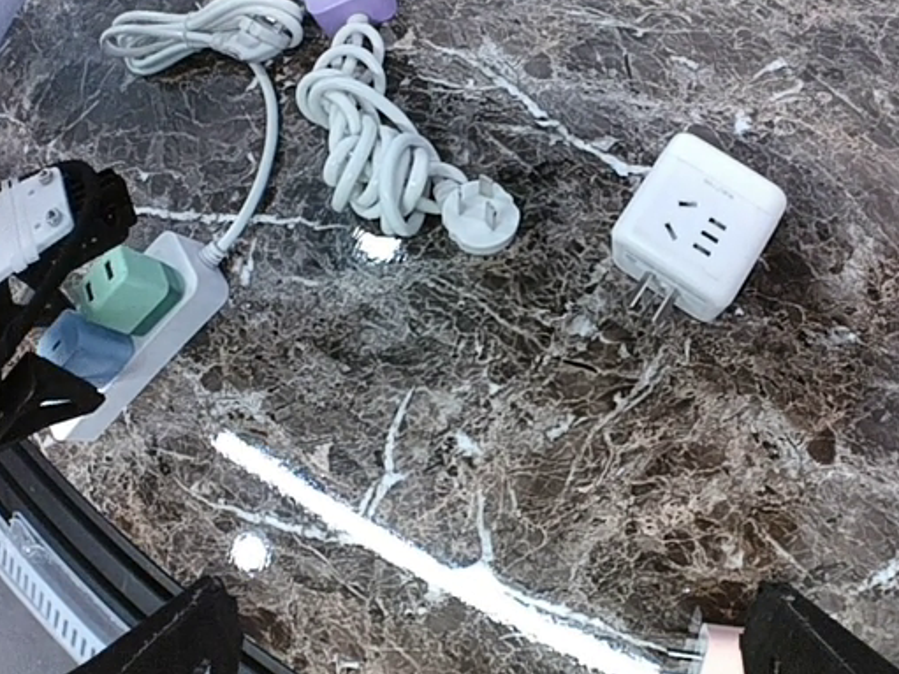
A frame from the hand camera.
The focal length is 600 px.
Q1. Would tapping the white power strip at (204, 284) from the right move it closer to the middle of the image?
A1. No.

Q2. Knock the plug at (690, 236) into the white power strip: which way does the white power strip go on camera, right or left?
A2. Left.

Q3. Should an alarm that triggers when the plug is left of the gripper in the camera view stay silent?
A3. Yes.

